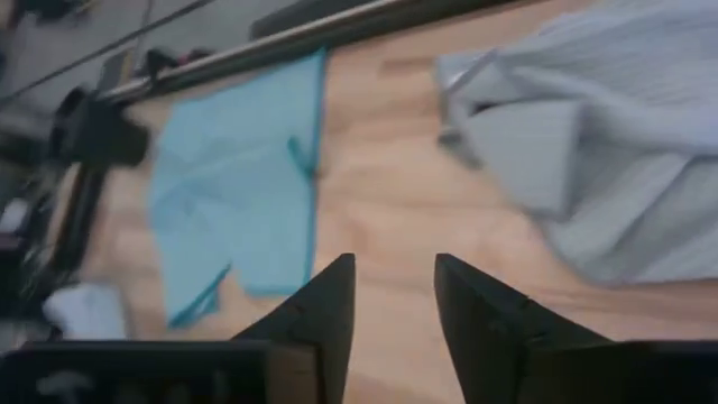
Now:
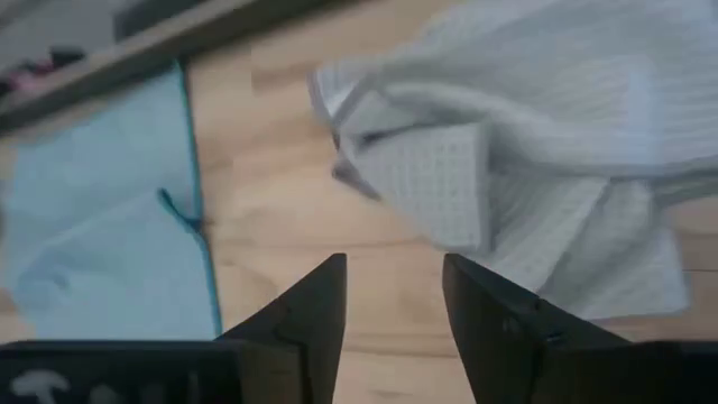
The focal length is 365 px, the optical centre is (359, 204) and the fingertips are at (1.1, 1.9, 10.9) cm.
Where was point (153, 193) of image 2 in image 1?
[283, 141]
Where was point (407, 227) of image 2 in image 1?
[493, 189]
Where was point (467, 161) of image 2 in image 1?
[560, 132]
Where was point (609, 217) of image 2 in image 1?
[687, 189]
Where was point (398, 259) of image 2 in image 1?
[480, 216]
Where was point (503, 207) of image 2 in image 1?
[586, 175]
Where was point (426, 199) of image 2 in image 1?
[519, 160]
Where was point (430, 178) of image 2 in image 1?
[525, 143]
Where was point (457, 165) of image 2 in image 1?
[551, 135]
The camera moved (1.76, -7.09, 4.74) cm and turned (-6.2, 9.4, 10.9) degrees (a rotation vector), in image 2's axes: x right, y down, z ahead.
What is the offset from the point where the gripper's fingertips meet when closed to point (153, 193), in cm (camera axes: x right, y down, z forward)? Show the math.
Match in image 1: (283, 141)
Lens distortion: small
Corrected for the turn = (283, 141) rotated by (6.2, -9.4, -10.9) degrees = (200, 118)
Shift in y = 118 - 193 = -75 px
Pixels from centre = 118 - 204 = -86 px
Depth = (focal length * move down - pixels from centre * move ahead) / shift = (365 * (-7.09) - (-86) * 4.74) / (-75) = (-2587.85 - (-407.64)) / (-75) = -2180.21 / (-75) = 29.1 cm
Right of the camera ≈ -16.6 cm
Down from the camera ≈ -0.9 cm
Offset = (right, down, depth) - fingertips = (-16.6, -0.9, 29.1) - (1.1, 1.9, 10.9) = (-17.7, -2.8, 18.2) cm
Between the fingers? no
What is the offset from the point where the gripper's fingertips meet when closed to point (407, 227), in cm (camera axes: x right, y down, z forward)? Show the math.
Match in image 1: (493, 189)
Lens distortion: small
Corrected for the turn = (493, 189) rotated by (6.2, -9.4, -10.9) degrees = (421, 132)
Shift in y = 132 - 227 = -95 px
Pixels from centre = 132 - 204 = -72 px
Depth = (focal length * move down - pixels from centre * move ahead) / shift = (365 * (-7.09) - (-72) * 4.74) / (-95) = (-2587.85 - (-341.28)) / (-95) = -2246.57 / (-95) = 23.6 cm
Right of the camera = (x - centre x) * depth / focal length = (407 - 359) * 23.6 / 365 = 3.1 cm
Down from the camera = (y - centre y) * depth / focal length = (227 - 204) * 23.6 / 365 = 1.5 cm
Offset = (right, down, depth) - fingertips = (3.1, 1.5, 23.6) - (1.1, 1.9, 10.9) = (2.0, -0.4, 12.7) cm
Between the fingers? no
